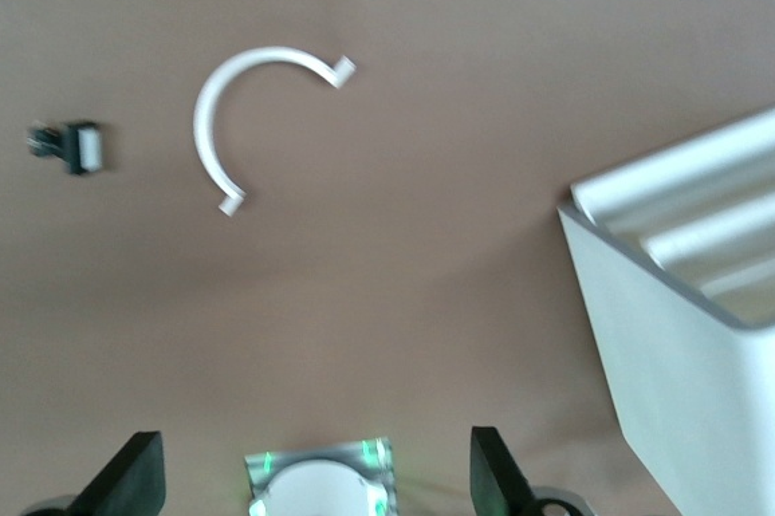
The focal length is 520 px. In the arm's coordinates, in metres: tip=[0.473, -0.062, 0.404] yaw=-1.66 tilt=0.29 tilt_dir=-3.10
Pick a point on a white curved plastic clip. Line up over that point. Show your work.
White curved plastic clip: pixel (248, 59)
Where the gripper would land: (326, 158)
Offset right in the image: about -0.070 m
Offset up in the image: about 0.101 m
Image right, in the arm's axes = (cos(yaw), sin(yaw)) = (cos(-1.66), sin(-1.66)) = (-0.089, -0.996)
Image up, in the arm's axes = (-sin(yaw), cos(yaw)) = (0.996, -0.089)
Move = offset right * image right + offset up * image up = -0.070 * (-0.089, -0.996) + 0.101 * (0.996, -0.089) = (0.107, 0.061) m
New position = tip + move = (0.473, -0.062) + (0.107, 0.061) = (0.580, -0.001) m
Length of the move = sqrt(0.107^2 + 0.061^2) = 0.123 m
Already lined up (within 0.02 m)? 0.123 >= 0.02, so no
